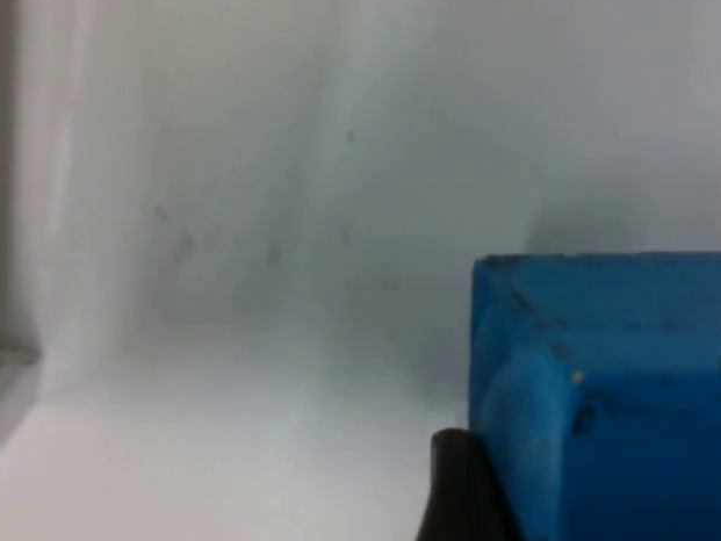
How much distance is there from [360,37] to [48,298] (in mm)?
75

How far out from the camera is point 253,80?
0.126 metres

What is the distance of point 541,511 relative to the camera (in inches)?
3.22

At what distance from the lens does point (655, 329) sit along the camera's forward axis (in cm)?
8.6

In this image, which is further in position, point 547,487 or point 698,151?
point 698,151

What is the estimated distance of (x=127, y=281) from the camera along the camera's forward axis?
13.4 centimetres

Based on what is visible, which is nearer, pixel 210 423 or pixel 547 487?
pixel 547 487

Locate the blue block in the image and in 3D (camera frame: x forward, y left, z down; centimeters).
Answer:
(605, 401), at (7.4, -2.6, 1.4)

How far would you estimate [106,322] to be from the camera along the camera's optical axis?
0.136 m

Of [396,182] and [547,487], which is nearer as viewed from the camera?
[547,487]

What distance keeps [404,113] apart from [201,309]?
53 millimetres

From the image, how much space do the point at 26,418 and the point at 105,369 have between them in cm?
1.9

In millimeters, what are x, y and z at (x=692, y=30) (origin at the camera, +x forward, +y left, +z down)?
(126, -58, -42)

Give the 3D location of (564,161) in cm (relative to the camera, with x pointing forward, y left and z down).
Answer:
(13.1, -3.8, -2.0)

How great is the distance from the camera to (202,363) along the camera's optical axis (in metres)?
0.139

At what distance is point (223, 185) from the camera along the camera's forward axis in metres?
0.130

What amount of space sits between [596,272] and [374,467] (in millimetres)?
61

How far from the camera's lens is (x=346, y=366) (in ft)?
0.459
